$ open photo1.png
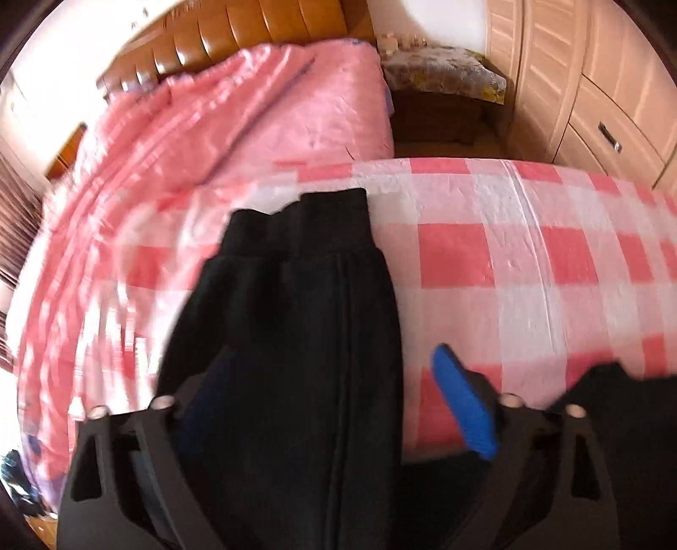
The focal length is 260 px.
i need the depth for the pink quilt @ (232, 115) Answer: 550 mm.
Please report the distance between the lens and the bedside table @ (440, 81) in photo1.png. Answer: 815 mm.
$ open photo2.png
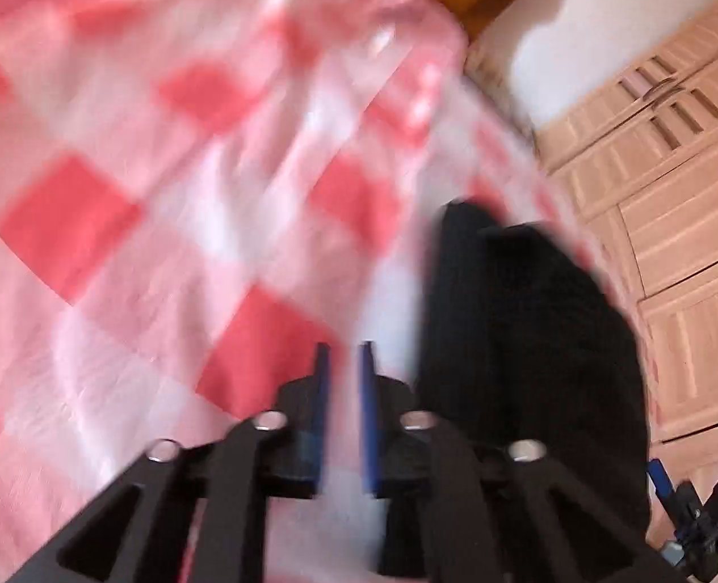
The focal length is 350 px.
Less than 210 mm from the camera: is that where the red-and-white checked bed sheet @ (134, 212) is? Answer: Yes.
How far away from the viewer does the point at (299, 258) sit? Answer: 165 mm.
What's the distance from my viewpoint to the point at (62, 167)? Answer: 104 mm.
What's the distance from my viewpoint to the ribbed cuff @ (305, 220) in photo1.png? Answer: 210 mm.
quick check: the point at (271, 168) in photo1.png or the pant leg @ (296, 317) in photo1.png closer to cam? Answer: The pant leg @ (296, 317) in photo1.png.
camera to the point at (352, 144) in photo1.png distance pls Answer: 438 mm.
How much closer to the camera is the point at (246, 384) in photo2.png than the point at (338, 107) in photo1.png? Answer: 384 mm.
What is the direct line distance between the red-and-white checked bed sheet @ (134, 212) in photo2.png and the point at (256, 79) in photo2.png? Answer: 127 mm.
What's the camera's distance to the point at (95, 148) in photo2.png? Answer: 117 mm.
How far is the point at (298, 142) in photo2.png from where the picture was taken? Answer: 192 mm.
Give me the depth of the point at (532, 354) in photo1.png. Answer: 144 mm.
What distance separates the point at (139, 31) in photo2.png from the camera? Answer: 141 mm.
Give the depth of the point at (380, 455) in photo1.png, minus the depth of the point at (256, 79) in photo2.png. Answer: -62 mm.
